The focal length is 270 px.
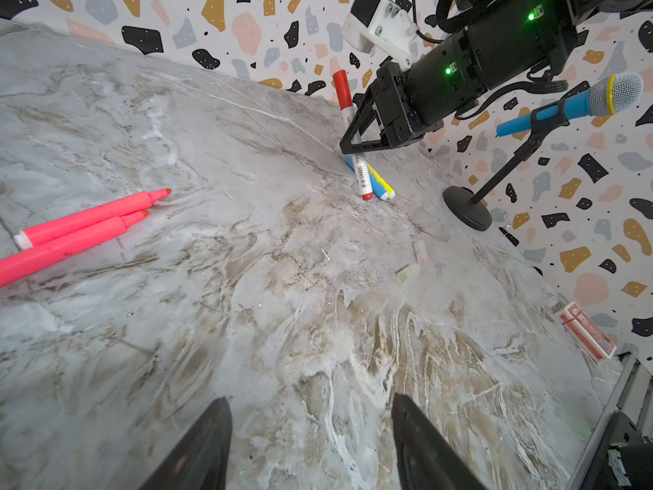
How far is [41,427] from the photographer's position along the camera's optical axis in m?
0.15

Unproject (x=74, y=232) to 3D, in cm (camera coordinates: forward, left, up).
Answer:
(21.4, 20.3, 1.0)

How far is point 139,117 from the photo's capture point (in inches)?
13.32

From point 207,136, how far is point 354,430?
36.9cm

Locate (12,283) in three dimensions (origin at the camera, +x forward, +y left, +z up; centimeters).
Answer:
(18.1, 21.9, -2.5)

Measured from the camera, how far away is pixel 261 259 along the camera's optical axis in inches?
11.37

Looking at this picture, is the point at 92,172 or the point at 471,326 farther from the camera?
the point at 471,326

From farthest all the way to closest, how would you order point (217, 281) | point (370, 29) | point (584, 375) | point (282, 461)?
point (584, 375) → point (370, 29) → point (217, 281) → point (282, 461)

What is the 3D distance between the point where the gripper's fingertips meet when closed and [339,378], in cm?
16.6

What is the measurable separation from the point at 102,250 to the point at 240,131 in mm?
261

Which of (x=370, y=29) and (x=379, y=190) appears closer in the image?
(x=370, y=29)

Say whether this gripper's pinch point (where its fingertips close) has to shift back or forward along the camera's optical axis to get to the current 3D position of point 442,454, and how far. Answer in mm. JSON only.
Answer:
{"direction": "back", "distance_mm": 27}

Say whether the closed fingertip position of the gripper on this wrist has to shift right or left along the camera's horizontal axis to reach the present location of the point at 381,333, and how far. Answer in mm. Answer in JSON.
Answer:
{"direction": "right", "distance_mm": 63}

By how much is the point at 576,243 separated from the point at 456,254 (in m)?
0.31

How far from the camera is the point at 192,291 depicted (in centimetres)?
23.5

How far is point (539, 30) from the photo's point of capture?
21.1 centimetres

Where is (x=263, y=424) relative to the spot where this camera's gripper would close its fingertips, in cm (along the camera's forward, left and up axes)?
(10.5, 4.3, -7.1)

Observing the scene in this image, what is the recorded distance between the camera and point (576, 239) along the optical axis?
0.59 meters

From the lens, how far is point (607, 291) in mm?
562

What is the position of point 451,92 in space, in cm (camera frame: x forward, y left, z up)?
(25.5, -11.1, 12.7)

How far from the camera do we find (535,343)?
1.382 ft

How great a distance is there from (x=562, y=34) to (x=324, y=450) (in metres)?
0.34

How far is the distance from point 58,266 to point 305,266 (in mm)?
211

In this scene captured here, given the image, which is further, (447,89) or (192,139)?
(192,139)

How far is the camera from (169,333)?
206 mm

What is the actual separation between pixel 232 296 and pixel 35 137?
24.1 centimetres

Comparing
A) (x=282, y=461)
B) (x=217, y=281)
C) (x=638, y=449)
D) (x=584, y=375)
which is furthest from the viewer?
(x=584, y=375)
